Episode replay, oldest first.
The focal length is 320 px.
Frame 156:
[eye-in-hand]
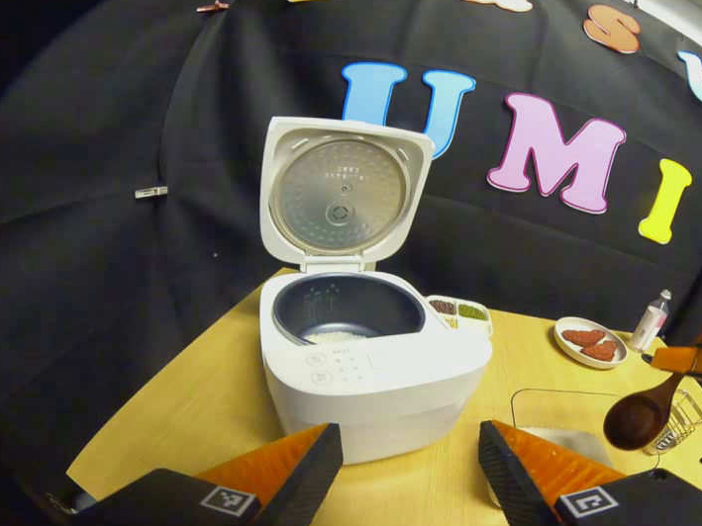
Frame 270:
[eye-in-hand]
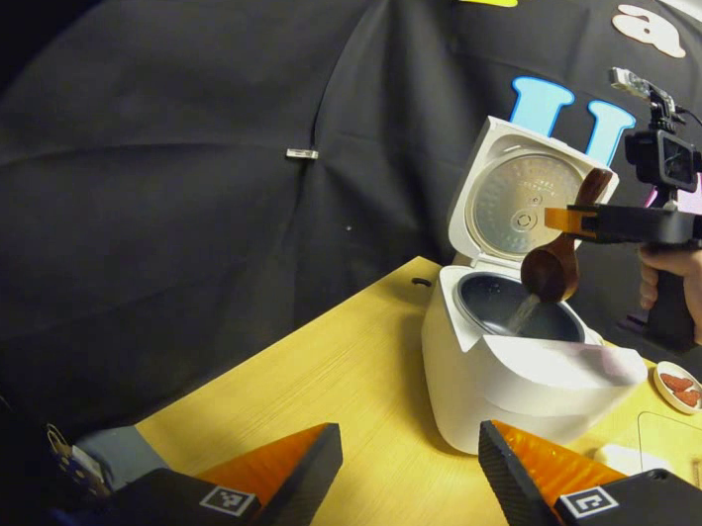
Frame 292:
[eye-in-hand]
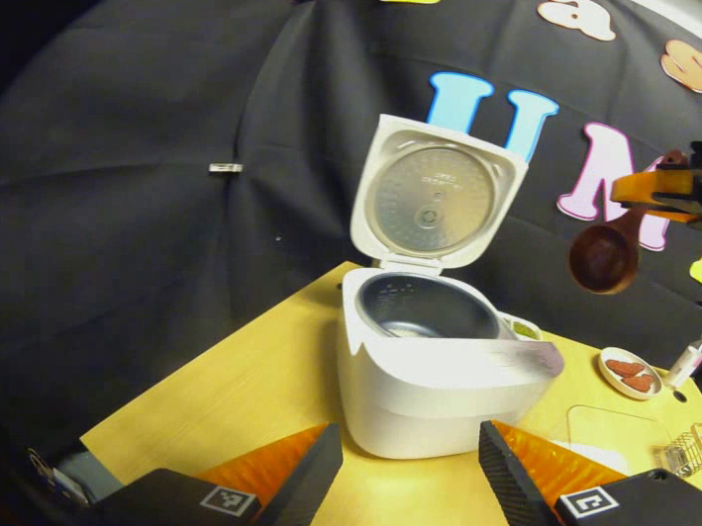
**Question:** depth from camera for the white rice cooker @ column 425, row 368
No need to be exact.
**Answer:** ~25 cm

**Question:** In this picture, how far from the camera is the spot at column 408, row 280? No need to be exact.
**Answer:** ~51 cm

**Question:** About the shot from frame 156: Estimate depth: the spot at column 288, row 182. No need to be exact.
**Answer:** ~43 cm

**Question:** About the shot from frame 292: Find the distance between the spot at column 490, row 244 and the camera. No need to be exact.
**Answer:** ~77 cm

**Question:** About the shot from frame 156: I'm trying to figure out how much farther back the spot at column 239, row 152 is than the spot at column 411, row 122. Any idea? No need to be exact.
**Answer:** ~11 cm

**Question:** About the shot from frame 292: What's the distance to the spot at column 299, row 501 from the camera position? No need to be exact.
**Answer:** ~8 cm

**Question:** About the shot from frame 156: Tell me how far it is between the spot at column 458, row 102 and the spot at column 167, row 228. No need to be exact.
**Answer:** ~89 cm

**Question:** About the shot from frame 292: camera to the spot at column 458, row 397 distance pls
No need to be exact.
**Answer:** ~24 cm

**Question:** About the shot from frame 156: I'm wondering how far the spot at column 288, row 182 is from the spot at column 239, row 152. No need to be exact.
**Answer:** ~50 cm

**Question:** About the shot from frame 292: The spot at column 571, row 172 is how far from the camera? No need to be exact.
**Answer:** ~62 cm

